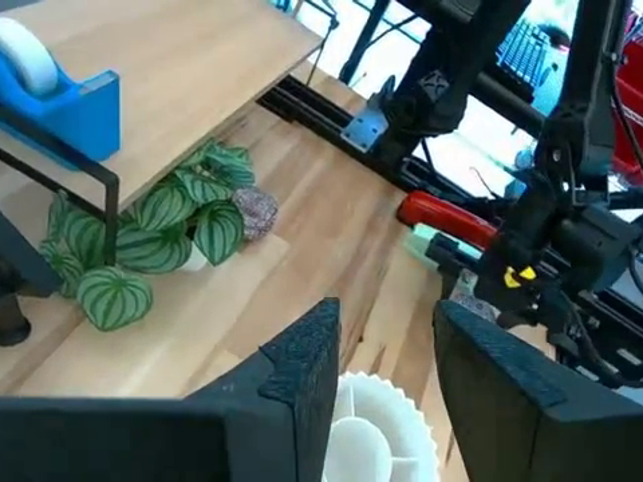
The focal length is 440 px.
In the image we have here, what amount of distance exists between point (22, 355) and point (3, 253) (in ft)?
0.511

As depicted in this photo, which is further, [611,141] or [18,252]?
[611,141]

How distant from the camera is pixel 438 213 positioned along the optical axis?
0.632 metres

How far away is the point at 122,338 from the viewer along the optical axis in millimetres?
411

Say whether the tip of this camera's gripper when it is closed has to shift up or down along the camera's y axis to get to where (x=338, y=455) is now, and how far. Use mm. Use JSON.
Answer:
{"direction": "down", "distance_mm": 143}

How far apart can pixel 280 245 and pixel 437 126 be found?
0.284 m

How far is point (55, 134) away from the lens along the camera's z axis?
0.944 feet

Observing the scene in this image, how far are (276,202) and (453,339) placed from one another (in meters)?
0.514

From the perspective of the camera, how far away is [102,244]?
1.171 ft

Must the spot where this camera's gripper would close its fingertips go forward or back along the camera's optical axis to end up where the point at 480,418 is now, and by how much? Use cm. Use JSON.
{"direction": "back", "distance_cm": 3.5}

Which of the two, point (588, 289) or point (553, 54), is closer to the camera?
point (588, 289)

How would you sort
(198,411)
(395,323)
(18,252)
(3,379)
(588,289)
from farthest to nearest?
(395,323), (588,289), (3,379), (18,252), (198,411)

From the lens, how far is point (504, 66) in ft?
3.051

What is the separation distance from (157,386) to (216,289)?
11.7 cm

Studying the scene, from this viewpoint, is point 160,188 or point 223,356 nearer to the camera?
point 160,188

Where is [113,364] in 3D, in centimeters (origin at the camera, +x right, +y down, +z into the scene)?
(-18.4, 11.0, 39.4)

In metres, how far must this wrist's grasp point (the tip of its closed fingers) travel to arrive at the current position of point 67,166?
0.274

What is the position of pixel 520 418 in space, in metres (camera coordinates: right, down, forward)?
(0.028, 0.025, 0.059)

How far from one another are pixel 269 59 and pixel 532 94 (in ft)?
2.391

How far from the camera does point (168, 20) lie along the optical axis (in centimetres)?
47.0

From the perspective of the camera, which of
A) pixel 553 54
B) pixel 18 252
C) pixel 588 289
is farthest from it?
pixel 553 54

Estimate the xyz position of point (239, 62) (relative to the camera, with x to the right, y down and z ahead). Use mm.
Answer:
(-88, -193, 475)

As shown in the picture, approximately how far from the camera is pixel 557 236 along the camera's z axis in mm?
442

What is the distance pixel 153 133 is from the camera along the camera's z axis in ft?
1.202

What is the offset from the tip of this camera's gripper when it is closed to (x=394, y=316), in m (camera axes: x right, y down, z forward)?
(0.076, 0.076, 0.436)

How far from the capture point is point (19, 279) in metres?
0.276

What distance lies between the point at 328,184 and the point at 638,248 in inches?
15.71
